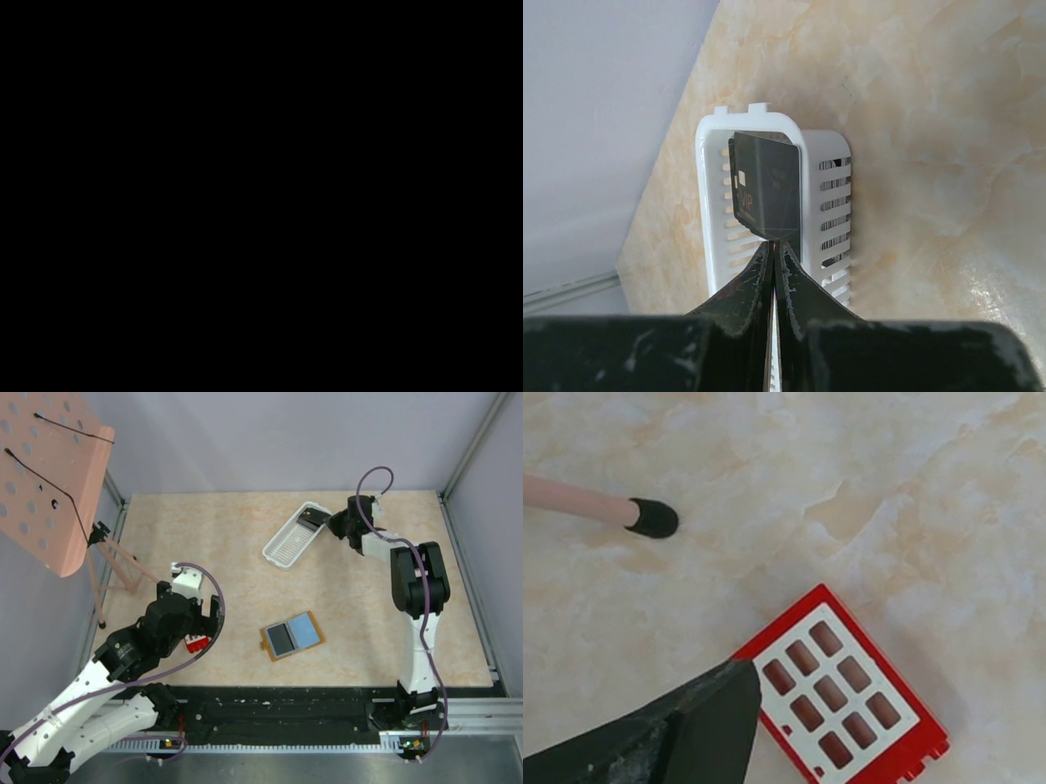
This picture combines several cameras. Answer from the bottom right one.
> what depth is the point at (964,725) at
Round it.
33cm
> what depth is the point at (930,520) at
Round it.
35cm
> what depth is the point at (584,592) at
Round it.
40cm
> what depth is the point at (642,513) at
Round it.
37cm
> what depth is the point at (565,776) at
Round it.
9cm
